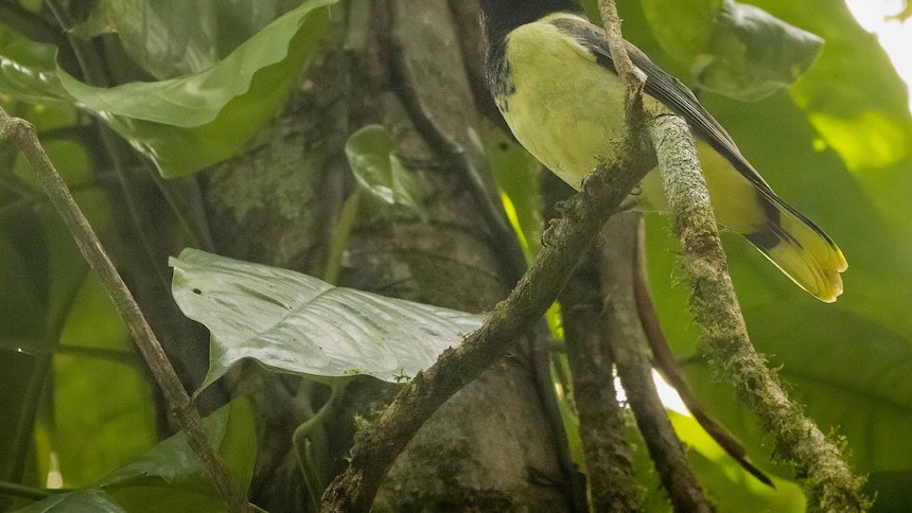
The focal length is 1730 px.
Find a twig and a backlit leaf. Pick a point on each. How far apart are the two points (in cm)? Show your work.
Twig: pixel (490, 335), depth ≈ 59.1 cm
Backlit leaf: pixel (309, 321), depth ≈ 63.2 cm
Offset across the image ≈ 6.4 cm
Depth offset = 63.2 - 59.1 = 4.1 cm
Distance = √(offset across the image² + depth offset²) = √(6.4² + 4.1²) = 7.6 cm
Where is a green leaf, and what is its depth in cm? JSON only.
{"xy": [180, 101], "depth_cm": 71.4}
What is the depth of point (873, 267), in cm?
92.5
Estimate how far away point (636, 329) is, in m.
0.840
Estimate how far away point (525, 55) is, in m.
0.882
